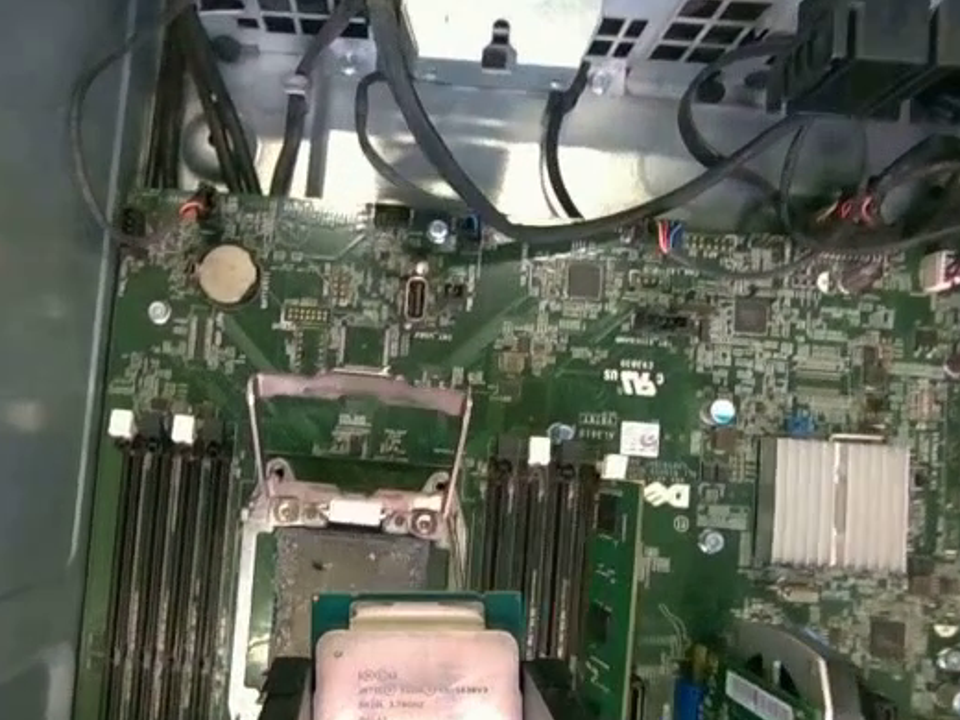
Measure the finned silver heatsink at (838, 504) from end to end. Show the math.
True size: about 4.7 cm
Edges: (760, 500), (907, 508)
Size in the image = sqrt((907 - 760)^2 + (508 - 500)^2) = 147 px
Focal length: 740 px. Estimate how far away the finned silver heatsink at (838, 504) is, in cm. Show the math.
Distance = focal length * true size / size in the image = 740 * 4.7 / 147 = 23.7 cm
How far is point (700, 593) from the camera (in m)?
0.246
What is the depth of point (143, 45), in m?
0.260
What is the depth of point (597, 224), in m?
0.245
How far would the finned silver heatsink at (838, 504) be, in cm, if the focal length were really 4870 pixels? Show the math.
Distance = focal length * true size / size in the image = 4870 * 4.7 / 147 = 155.7 cm
